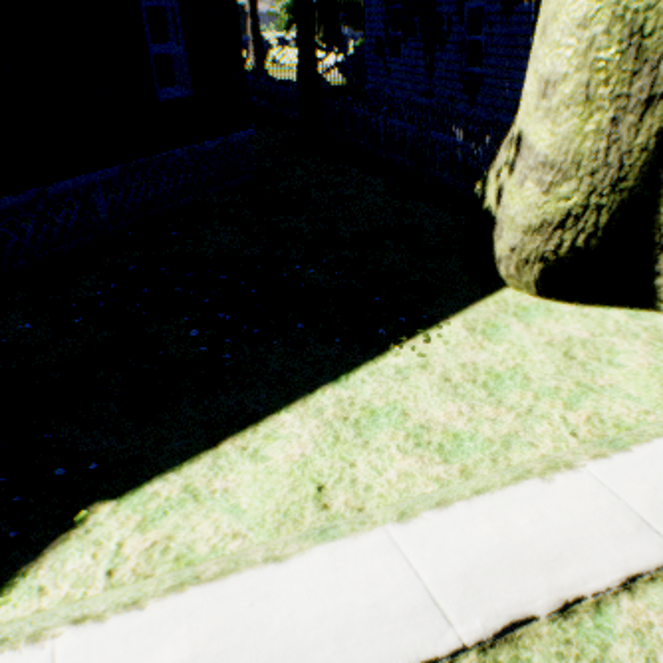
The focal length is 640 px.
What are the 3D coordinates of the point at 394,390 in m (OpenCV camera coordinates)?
(0.67, 0.63, 6.54)

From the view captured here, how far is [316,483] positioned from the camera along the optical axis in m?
5.21

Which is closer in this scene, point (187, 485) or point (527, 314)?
point (187, 485)

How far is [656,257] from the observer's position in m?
7.72

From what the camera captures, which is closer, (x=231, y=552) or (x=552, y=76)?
(x=231, y=552)

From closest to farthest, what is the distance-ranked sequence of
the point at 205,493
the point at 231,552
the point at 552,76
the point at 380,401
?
the point at 231,552, the point at 205,493, the point at 380,401, the point at 552,76

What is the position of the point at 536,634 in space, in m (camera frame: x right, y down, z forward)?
(1.25, 1.84, 3.54)

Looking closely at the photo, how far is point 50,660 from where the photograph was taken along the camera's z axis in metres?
3.73

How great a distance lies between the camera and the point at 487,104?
689 inches

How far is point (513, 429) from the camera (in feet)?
18.8

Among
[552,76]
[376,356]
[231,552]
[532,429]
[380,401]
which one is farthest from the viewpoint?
[552,76]

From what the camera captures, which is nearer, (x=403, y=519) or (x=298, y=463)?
(x=403, y=519)

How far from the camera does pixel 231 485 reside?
208 inches

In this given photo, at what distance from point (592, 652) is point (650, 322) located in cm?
533

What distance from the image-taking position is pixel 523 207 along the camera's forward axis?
8.48 meters

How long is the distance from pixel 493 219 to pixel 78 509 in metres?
6.81

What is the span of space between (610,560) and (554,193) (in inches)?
208

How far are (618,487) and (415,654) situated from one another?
2258 mm

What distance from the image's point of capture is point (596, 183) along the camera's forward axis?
7.73m

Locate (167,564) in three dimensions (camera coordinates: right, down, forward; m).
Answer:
(-1.15, 1.68, 4.50)

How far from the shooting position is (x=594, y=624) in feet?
11.7

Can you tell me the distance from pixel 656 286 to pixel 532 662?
5.91 m

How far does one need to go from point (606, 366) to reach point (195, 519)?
4.58 meters
